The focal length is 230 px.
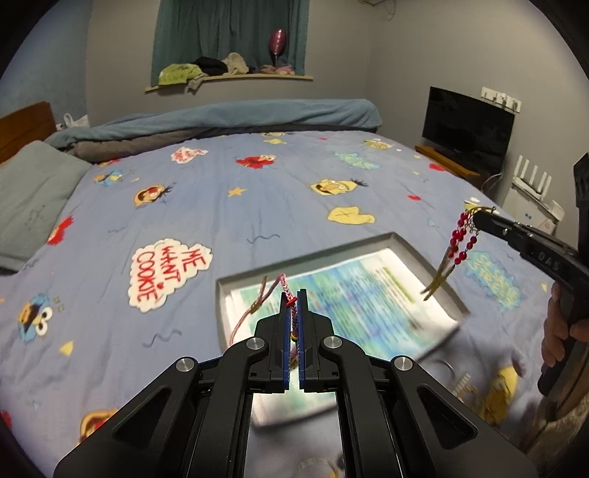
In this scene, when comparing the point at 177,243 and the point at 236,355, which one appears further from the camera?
the point at 177,243

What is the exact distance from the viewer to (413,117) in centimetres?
156.1

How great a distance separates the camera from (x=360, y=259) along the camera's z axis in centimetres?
35.4

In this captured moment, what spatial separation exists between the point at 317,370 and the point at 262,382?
0.75 inches

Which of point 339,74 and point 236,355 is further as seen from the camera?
point 339,74

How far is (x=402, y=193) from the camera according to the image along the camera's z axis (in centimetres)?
54.7

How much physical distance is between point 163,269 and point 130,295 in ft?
0.24

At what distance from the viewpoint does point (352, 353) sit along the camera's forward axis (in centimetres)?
7.2

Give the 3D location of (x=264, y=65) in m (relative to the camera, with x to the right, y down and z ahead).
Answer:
(-0.341, -2.009, 1.970)

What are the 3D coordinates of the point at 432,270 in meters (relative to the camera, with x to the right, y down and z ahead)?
(0.206, 0.041, 0.292)

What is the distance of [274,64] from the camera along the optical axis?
2020 millimetres

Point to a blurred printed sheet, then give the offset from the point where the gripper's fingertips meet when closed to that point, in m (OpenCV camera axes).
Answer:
[350,294], offset (0.077, 0.037, 0.172)

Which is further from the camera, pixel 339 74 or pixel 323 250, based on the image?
pixel 339 74

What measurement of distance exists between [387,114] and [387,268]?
7.014ft

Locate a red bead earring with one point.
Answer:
(460,239)

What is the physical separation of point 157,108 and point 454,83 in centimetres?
250.4

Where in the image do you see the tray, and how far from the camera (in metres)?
[410,252], 0.332 metres

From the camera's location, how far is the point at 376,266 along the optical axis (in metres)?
0.34

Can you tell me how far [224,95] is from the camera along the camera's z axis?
171.0cm

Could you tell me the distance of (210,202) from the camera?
1.583 feet

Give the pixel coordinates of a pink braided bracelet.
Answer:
(254,309)
